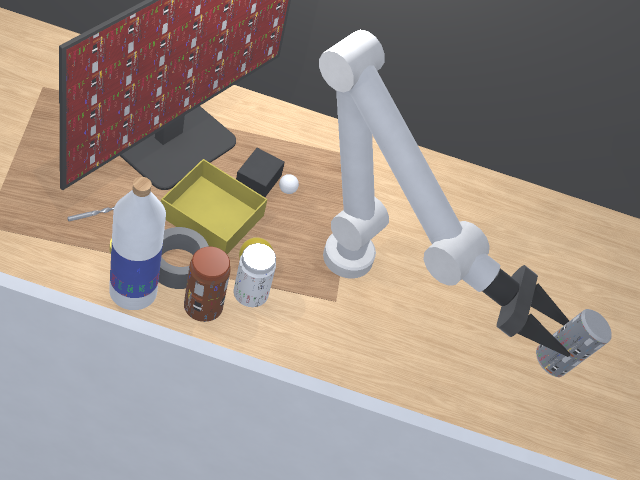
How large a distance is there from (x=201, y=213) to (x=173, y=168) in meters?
0.120

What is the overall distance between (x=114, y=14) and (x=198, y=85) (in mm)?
491

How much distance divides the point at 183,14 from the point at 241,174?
0.365m

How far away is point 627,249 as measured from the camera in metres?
2.361

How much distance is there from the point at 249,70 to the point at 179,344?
99.5 cm

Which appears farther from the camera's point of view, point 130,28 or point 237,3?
point 237,3

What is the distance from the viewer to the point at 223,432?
1.625 m

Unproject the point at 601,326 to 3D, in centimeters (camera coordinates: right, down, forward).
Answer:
(46.9, 14.4, 186.7)

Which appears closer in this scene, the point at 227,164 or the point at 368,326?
the point at 368,326

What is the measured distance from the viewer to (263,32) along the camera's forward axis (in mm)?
2283

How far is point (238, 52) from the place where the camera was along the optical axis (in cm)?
225.8

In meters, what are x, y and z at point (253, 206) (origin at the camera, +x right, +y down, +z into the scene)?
(-0.133, -0.067, 2.236)

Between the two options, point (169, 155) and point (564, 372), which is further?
point (169, 155)

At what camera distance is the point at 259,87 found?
104.17 inches

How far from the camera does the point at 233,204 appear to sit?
224.0 cm

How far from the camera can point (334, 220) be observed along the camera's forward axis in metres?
2.100

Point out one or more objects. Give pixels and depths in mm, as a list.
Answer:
- jar (255, 275): 2020 mm
- monitor (159, 84): 2106 mm

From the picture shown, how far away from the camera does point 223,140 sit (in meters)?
2.328
